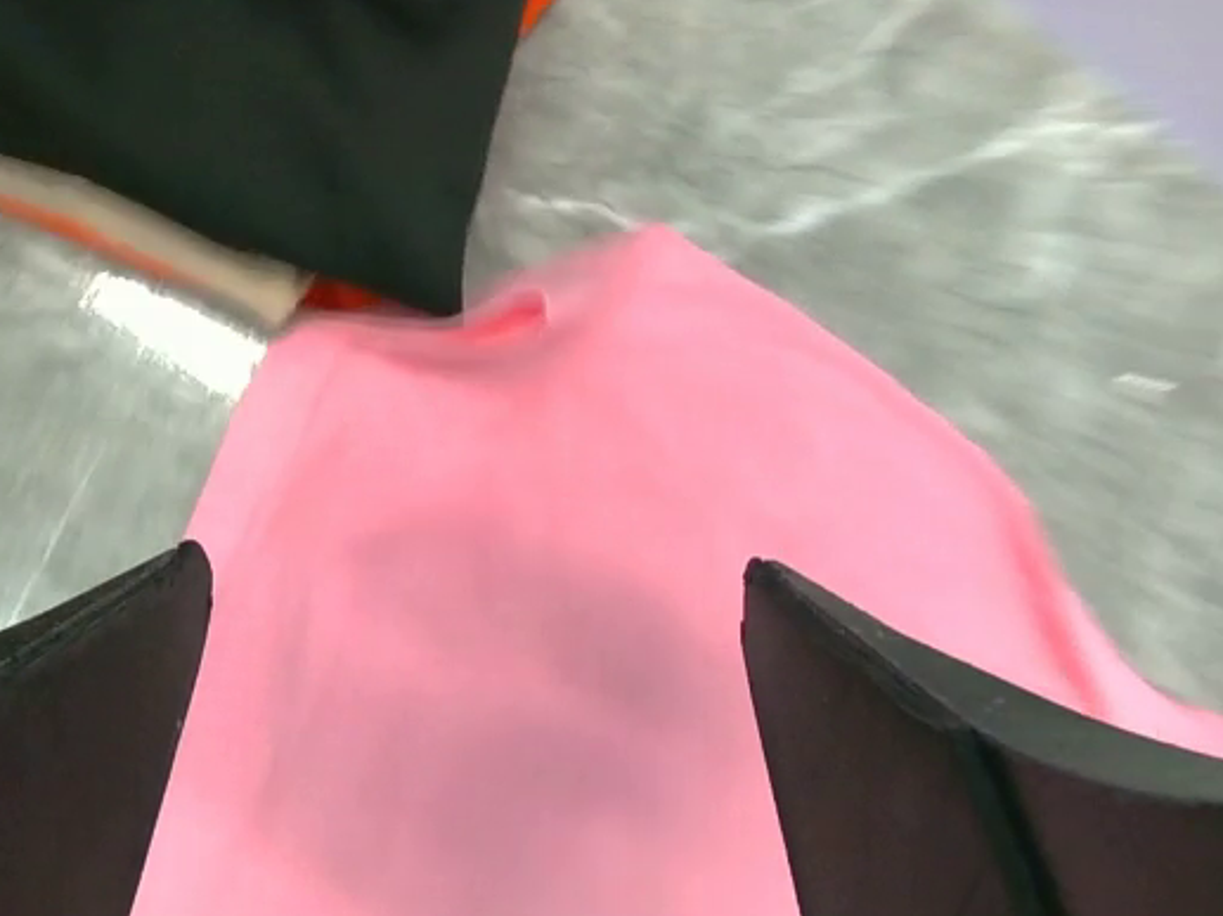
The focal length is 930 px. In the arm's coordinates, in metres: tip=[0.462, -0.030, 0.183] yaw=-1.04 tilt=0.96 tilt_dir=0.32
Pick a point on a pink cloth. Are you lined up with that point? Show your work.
Pink cloth: pixel (469, 801)
Spot straight below the gripper: (359, 540)
Gap right in the picture ≈ 0.038 m
Gap up in the picture ≈ -0.087 m
Picture right, in the arm's axes = (cos(yaw), sin(yaw)) = (cos(-1.04), sin(-1.04)) = (0.506, -0.862)
Picture up, in the arm's axes = (-sin(yaw), cos(yaw)) = (0.862, 0.506)
Move = gap right × picture right + gap up × picture up = 0.038 × (0.506, -0.862) + (-0.087) × (0.862, 0.506) = (-0.056, -0.077) m
New position = tip + move = (0.462, -0.030) + (-0.056, -0.077) = (0.406, -0.107) m
Length of the move = √((-0.056)² + (-0.077)²) = 0.095 m
Lined up (within 0.02 m)? 0.095 ≥ 0.02, so no
